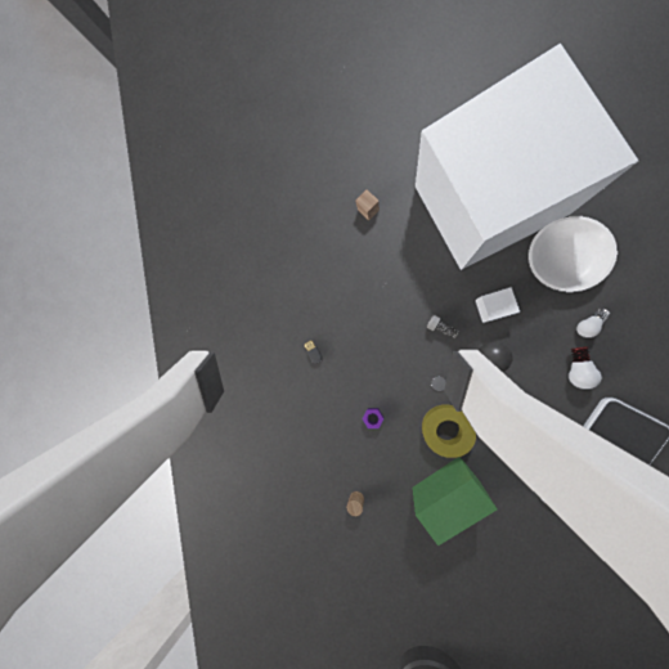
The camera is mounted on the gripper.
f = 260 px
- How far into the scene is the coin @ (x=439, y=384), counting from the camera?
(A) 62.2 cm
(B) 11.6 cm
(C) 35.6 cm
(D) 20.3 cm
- (C)
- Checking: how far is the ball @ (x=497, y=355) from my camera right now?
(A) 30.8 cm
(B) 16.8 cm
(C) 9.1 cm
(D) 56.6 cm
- (A)
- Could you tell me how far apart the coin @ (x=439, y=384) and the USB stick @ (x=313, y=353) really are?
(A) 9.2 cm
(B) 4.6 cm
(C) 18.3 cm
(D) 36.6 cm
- (C)
